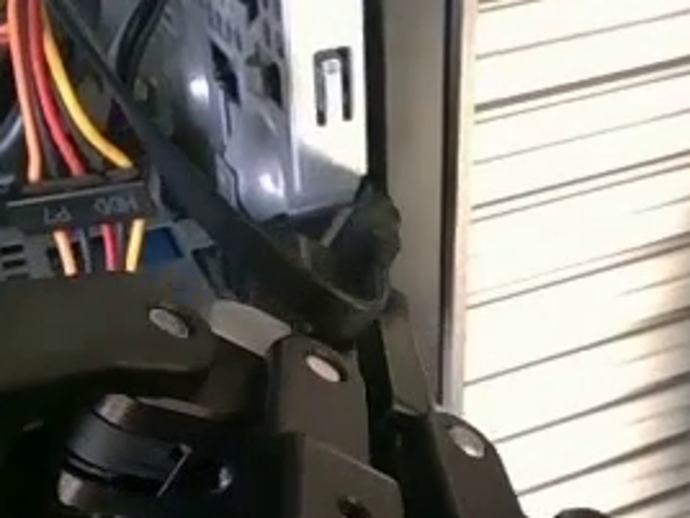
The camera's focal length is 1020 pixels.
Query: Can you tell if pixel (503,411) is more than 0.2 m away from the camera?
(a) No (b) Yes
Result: b
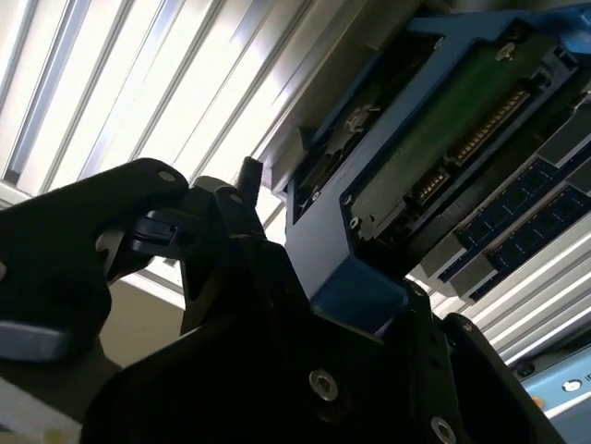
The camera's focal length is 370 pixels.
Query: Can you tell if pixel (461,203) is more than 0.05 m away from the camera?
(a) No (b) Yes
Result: b
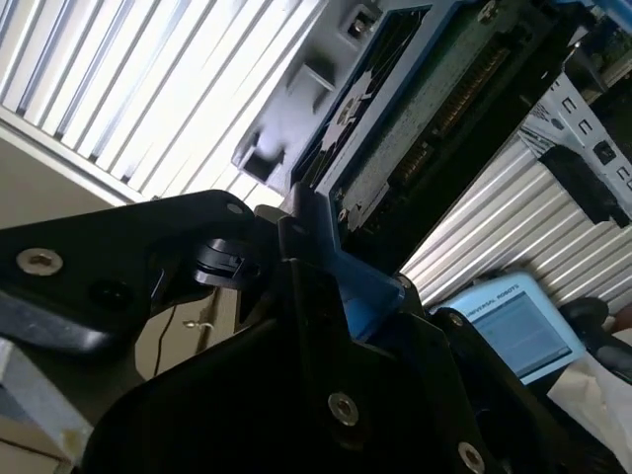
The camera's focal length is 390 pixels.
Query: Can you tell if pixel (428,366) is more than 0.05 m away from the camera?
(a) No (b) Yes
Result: b
